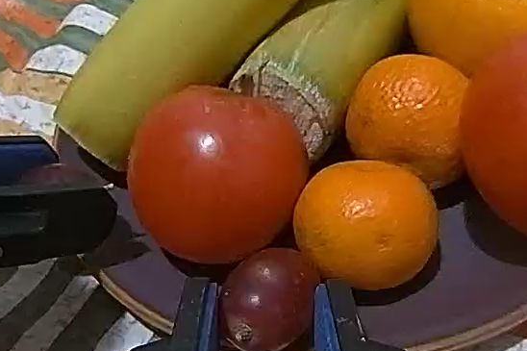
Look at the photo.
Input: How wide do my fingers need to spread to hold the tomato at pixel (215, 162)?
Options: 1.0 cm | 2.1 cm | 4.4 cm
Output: 4.4 cm
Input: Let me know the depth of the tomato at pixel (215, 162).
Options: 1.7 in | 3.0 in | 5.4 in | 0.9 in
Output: 5.4 in
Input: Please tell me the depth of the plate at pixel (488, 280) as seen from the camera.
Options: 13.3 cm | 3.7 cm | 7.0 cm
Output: 13.3 cm
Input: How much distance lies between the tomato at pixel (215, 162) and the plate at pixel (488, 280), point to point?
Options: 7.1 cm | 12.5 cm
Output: 7.1 cm
